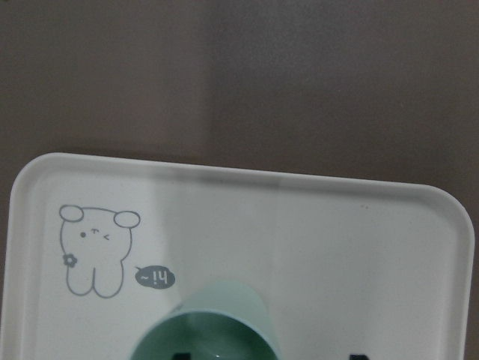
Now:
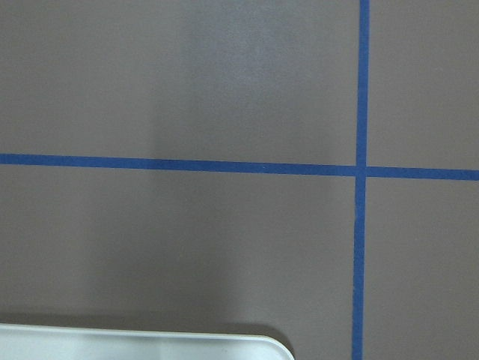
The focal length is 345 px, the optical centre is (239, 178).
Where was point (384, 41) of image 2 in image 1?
out of view
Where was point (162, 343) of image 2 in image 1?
[275, 195]
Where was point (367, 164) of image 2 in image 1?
out of view
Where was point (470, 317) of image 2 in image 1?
out of view
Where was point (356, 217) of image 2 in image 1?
out of view
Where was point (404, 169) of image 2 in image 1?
out of view
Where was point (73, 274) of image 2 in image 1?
[162, 105]
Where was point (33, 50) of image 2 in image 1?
out of view
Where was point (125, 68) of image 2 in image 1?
out of view
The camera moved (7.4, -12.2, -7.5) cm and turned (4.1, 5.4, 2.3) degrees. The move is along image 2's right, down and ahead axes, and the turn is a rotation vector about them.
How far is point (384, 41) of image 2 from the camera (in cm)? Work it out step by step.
Match in image 1: out of view, so can't triangulate
Depth: about 34.3 cm
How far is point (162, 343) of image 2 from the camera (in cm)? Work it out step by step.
Match in image 1: (275, 195)
Lens distortion: small
With the camera's turn undone = (275, 195) rotated by (-4.1, -5.4, -2.3) degrees = (244, 219)
Parallax in y = 219 - 343 = -124 px
Pixels from centre = 219 - 178 = 41 px
Depth = (focal length * move down - pixels from centre * move ahead) / parallax = (345 * (-12.2) - 41 * (-7.5)) / (-124) = (-4209 - (-307.5)) / (-124) = -3901.5 / (-124) = 31.5 cm
